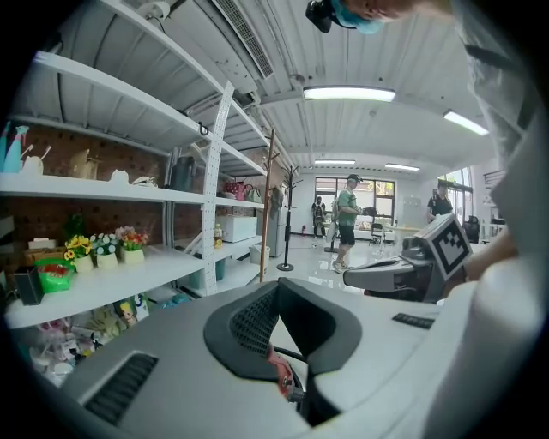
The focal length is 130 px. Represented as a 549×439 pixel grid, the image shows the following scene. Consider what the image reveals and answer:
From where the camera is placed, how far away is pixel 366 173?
4393 mm

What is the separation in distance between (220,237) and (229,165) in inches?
32.48

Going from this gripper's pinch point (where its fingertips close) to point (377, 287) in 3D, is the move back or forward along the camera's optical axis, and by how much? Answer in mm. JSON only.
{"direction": "forward", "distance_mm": 31}

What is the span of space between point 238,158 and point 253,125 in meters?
0.471

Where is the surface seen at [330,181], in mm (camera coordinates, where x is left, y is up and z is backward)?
(-2126, 1515, -4690)

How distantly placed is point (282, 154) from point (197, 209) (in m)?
2.646

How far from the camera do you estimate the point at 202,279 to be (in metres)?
1.029

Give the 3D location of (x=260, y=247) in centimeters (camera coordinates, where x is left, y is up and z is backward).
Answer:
(23.3, -40.7, -189.5)

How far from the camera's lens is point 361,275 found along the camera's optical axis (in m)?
0.160

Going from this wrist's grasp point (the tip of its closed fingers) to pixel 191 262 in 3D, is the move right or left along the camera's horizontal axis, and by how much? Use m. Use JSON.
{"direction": "left", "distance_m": 0.537}

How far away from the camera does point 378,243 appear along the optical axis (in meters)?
4.030

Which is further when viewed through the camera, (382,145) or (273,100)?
(382,145)

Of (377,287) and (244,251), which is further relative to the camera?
(244,251)

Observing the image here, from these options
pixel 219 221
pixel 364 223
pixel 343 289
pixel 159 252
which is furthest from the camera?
pixel 364 223

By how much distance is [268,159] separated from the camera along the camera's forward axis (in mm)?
1091

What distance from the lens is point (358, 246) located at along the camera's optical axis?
3741 millimetres

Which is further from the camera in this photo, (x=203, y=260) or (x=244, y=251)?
(x=244, y=251)

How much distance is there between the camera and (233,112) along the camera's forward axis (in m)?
0.960

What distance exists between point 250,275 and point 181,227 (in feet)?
3.149

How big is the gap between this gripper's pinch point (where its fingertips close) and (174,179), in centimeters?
81.9

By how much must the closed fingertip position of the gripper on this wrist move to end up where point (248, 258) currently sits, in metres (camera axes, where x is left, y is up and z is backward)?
(0.539, -0.686, -2.288)

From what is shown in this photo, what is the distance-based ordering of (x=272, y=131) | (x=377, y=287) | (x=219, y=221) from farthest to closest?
(x=219, y=221) > (x=272, y=131) > (x=377, y=287)

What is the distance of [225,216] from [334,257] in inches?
98.85

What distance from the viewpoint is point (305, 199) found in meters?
5.000

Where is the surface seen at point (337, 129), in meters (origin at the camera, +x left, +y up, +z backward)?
(-1.376, 2.026, -2.384)

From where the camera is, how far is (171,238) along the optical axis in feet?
3.382

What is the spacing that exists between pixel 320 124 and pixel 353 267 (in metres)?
2.989
